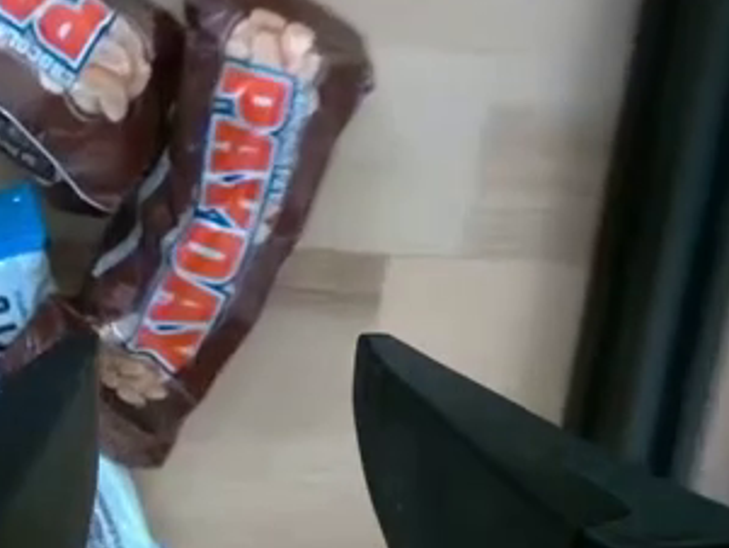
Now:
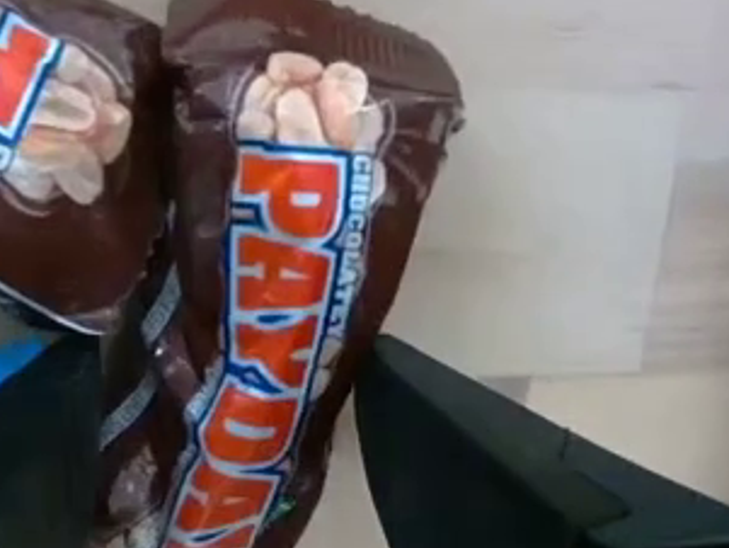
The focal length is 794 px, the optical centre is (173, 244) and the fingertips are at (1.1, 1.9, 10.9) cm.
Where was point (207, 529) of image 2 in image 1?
[169, 321]
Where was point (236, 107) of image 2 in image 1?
[226, 36]
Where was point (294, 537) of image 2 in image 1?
[230, 350]
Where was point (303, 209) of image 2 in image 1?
[261, 107]
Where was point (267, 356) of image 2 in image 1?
[224, 202]
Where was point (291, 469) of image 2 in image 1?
[235, 292]
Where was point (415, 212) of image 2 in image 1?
[336, 130]
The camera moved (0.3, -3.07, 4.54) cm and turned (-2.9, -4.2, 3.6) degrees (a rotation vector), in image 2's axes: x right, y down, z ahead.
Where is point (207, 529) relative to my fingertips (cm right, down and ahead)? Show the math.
In image 1: (169, 321)
Lens distortion: small
With the camera's turn undone = (169, 321) rotated by (2.9, 4.2, -3.6) degrees = (231, 279)
Disparity in y = 279 - 529 = -250 px
Pixels from centre = 279 - 244 = 35 px
Depth = (focal length · move down - pixels from centre · move ahead) / disparity = (794 · (-3.07) - 35 · 4.54) / (-250) = (-2437.58 - 158.9) / (-250) = -2596.48 / (-250) = 10.4 cm
Right of the camera = (x - centre x) · depth / focal length = (207 - 173) · 10.4 / 794 = 0.4 cm
Down from the camera = (y - centre y) · depth / focal length = (529 - 244) · 10.4 / 794 = 3.7 cm
From the fingertips = (right, down, depth) - fingertips = (0.4, 3.7, 10.4) - (1.1, 1.9, 10.9) = (-0.7, 1.8, -0.5) cm
Is that point where the fingertips would close? maybe
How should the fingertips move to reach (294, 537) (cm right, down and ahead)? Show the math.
In image 1: (230, 350)
Lens distortion: small
With the camera's turn undone = (230, 350) rotated by (2.9, 4.2, -3.6) degrees = (294, 304)
Disparity in y = 304 - 537 = -233 px
Pixels from centre = 304 - 244 = 60 px
Depth = (focal length · move down - pixels from centre · move ahead) / disparity = (794 · (-3.07) - 60 · 4.54) / (-233) = (-2437.58 - 272.4) / (-233) = -2709.98 / (-233) = 11.6 cm
Right of the camera = (x - centre x) · depth / focal length = (294 - 173) · 11.6 / 794 = 1.8 cm
Down from the camera = (y - centre y) · depth / focal length = (537 - 244) · 11.6 / 794 = 4.3 cm
From the fingertips = (right, down, depth) - fingertips = (1.8, 4.3, 11.6) - (1.1, 1.9, 10.9) = (0.7, 2.4, 0.7) cm
Is that point where the fingertips would close? no
